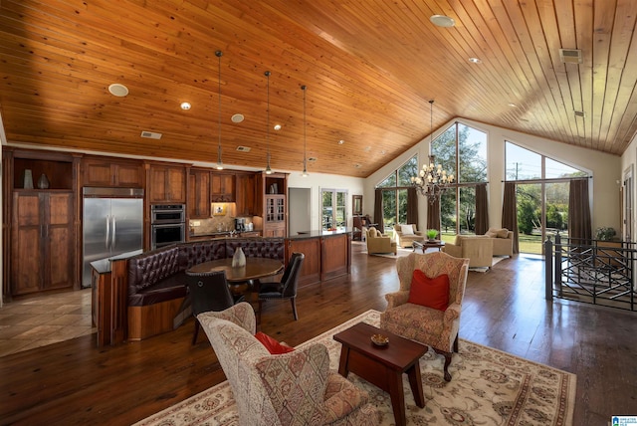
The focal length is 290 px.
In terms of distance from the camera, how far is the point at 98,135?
5367mm

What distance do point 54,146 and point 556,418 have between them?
789 cm

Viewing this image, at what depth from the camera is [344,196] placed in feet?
37.9

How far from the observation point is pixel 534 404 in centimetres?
225

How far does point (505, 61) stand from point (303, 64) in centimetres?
306

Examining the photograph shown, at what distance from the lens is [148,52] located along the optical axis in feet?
12.8

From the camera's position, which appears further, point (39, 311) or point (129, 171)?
point (129, 171)

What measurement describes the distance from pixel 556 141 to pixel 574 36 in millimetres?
7359

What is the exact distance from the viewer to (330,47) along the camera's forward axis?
470 cm

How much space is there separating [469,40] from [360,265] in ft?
17.3

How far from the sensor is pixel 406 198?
11.5 metres

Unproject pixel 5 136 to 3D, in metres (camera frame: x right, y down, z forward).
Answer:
(-5.20, -1.26, 4.73)

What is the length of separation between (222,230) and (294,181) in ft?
9.74

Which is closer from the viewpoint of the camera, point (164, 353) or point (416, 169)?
point (164, 353)

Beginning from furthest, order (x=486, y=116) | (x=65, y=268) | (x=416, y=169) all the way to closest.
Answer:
(x=416, y=169) → (x=486, y=116) → (x=65, y=268)

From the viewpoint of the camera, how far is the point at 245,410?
1404mm

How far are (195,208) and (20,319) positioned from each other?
373 centimetres

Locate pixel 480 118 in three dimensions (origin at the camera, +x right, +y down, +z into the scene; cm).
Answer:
(515, -299, 907)

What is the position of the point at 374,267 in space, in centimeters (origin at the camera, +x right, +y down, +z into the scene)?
(142, 137, 719)

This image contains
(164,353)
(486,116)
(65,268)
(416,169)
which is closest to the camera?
(164,353)

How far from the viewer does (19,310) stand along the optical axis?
4.35 metres

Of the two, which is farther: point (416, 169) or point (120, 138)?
point (416, 169)

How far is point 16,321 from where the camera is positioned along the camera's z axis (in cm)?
389
